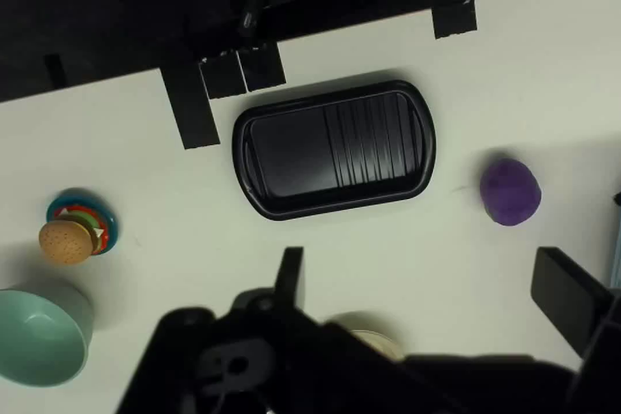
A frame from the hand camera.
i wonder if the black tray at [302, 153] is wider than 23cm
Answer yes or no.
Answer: no
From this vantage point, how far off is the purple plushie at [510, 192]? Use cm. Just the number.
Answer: 53.6
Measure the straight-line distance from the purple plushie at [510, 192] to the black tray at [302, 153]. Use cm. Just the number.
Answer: 27.2
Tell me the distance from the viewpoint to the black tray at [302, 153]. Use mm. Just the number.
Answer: 571
